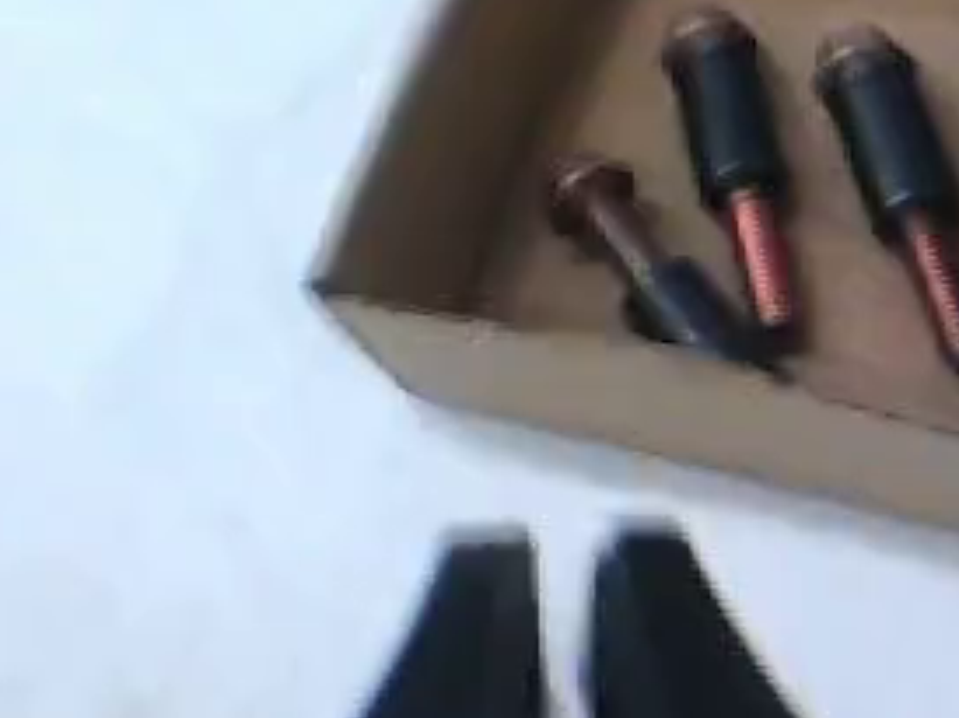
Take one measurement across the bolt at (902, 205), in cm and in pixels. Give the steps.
True size ≈ 1.8 cm
Edges: (869, 219), (956, 183)
Apparent size = √((956 − 869)² + (219 − 183)²) = 94 px
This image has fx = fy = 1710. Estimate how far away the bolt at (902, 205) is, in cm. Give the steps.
Depth = focal length × true size / apparent size = 1710 × 1.8 / 94 = 32.7 cm
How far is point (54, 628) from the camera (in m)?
0.34
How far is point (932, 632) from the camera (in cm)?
29.5
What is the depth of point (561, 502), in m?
0.33
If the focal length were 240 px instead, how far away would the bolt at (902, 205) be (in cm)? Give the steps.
Depth = focal length × true size / apparent size = 240 × 1.8 / 94 = 4.6 cm
